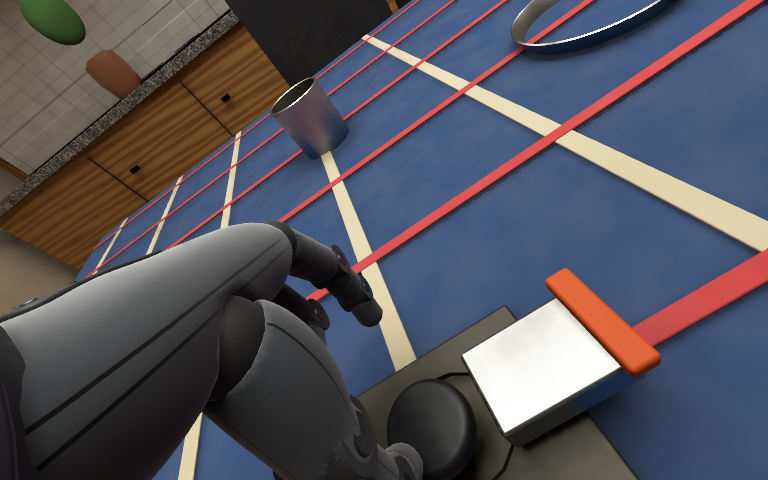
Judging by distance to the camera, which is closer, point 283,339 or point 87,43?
point 283,339

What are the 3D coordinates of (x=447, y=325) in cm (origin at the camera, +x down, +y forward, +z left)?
(5.6, 22.8, -4.1)

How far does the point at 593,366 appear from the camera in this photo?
5.34 inches

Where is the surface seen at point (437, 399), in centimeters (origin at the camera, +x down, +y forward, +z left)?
(7.3, 15.9, -2.4)

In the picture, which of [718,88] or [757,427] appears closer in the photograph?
[757,427]

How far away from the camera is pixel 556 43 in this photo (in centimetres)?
34.2

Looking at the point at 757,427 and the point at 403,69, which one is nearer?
the point at 757,427

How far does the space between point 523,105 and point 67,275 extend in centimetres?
361.9

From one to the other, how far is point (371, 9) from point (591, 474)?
4.505 ft

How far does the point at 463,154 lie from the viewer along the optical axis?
0.335 m

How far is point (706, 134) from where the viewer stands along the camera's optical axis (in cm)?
21.8

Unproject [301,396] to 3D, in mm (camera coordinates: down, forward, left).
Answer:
(37, 83, 20)

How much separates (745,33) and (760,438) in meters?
0.281

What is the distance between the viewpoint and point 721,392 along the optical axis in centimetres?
14.3

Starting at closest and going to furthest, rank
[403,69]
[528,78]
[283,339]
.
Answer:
1. [283,339]
2. [528,78]
3. [403,69]

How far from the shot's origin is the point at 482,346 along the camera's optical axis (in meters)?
0.163

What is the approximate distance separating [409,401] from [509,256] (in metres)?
0.121

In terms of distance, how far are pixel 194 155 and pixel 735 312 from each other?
110.26 inches

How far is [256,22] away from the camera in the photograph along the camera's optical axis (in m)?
1.121

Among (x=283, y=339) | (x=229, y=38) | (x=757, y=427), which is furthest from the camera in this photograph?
(x=229, y=38)

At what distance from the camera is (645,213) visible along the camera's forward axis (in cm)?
20.6

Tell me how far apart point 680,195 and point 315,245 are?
20.6 cm

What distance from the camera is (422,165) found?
0.359m
